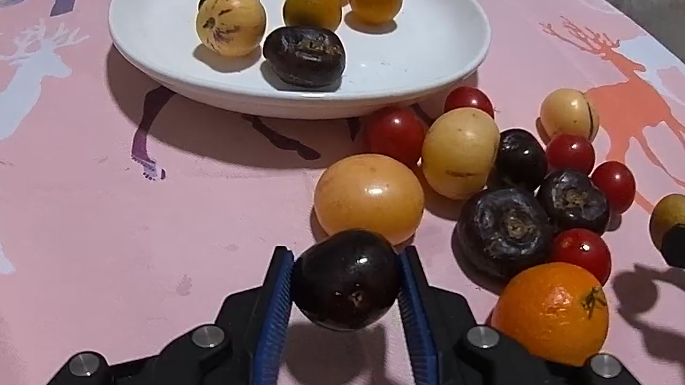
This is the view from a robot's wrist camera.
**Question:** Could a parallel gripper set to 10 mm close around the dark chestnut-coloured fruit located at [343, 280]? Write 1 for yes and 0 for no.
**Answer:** 0

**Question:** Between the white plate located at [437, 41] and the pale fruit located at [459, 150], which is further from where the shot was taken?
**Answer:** the white plate

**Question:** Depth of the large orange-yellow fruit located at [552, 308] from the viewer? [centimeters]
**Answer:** 11.8 cm

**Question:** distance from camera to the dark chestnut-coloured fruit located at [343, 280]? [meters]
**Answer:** 0.105 m

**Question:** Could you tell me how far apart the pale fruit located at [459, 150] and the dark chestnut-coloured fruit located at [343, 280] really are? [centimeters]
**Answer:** 8.8 cm

